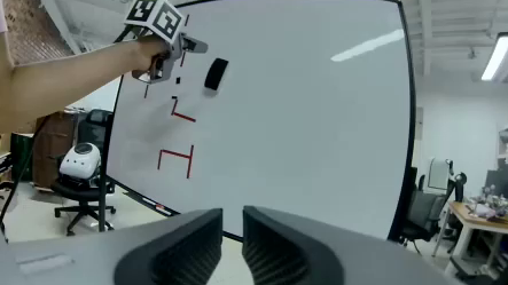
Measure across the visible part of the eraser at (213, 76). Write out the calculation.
Actual size ≈ 11.9 cm
Edges: (209, 89), (221, 58)
Size in pixels = √((221 − 209)² + (89 − 58)²) = 33 px
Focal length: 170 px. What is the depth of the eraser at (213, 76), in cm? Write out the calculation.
Depth = focal length × actual size ÷ size in pixels = 170 × 11.9 ÷ 33 = 61.3 cm
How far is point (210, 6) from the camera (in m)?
0.659
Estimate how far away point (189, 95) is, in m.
0.628
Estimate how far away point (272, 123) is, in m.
0.510
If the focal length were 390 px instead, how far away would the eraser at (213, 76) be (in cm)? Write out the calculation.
Depth = focal length × actual size ÷ size in pixels = 390 × 11.9 ÷ 33 = 140.6 cm
